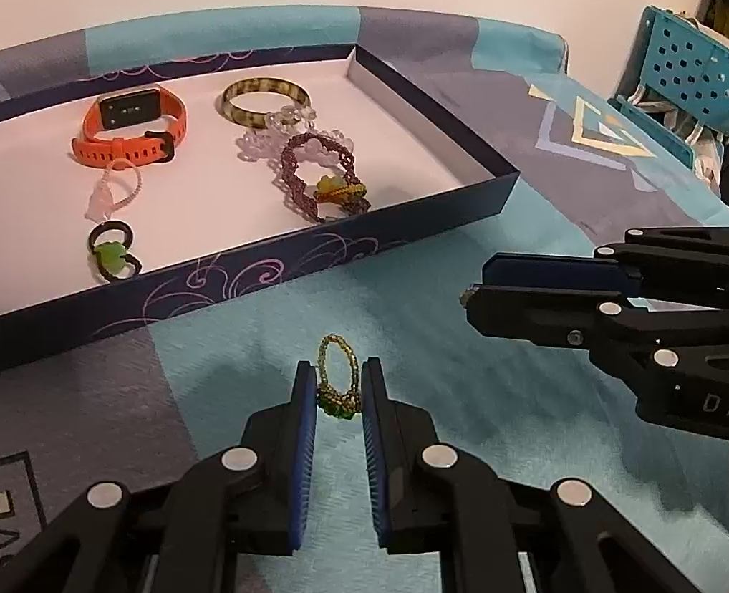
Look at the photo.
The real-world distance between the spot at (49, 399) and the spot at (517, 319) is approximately 171 mm.
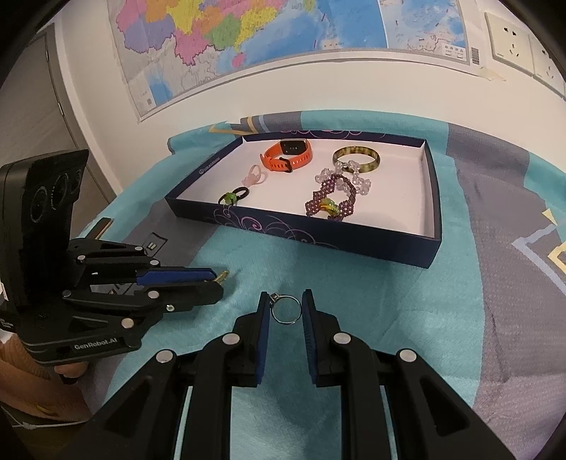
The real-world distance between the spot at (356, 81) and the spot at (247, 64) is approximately 210 mm.
